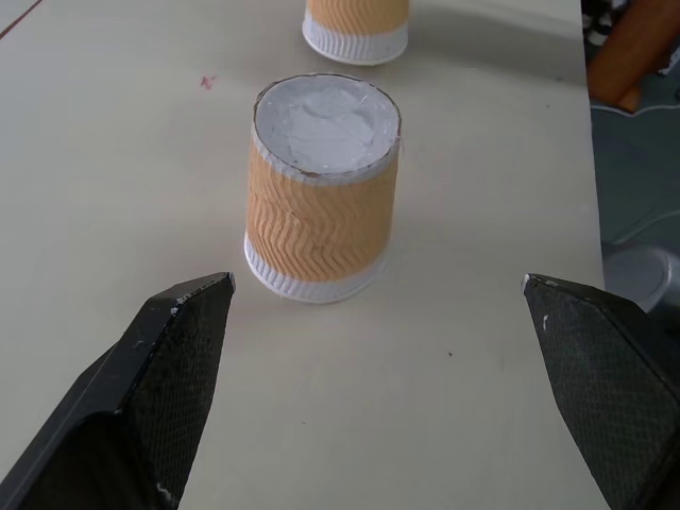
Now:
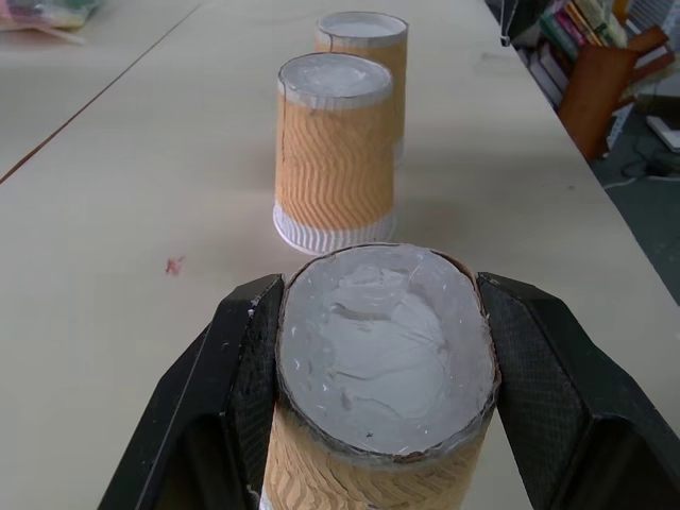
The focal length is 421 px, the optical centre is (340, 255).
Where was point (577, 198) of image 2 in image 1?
[565, 89]
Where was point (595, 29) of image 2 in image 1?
out of view
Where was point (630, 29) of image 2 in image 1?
out of view
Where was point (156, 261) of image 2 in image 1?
[196, 76]
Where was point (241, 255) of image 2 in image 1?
[265, 83]
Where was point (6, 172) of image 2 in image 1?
out of view
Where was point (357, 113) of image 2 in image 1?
out of view
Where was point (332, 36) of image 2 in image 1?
out of view
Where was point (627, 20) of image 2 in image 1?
out of view
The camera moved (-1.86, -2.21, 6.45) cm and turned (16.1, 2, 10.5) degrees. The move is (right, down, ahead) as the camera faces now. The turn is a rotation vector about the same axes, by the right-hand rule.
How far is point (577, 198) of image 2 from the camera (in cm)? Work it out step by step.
In image 1: (565, 89)
Lens distortion: small
With the camera's turn undone = (565, 89) rotated by (-16.1, -2, -10.5) degrees = (510, 183)
Disparity in x = 510 − 577 = -67 px
Pixels from centre = 510 − 340 = 170 px
Depth = (focal length × move right − pixels from centre × move ahead) ÷ disparity = (421 × (-1.86) − 170 × 6.45) ÷ (-67) = (-783.06 − 1096.5) ÷ (-67) = -1879.56 ÷ (-67) = 28.1 cm
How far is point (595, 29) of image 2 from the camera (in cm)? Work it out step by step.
In image 1: out of view, so can't triangulate
Depth ≈ 116.2 cm
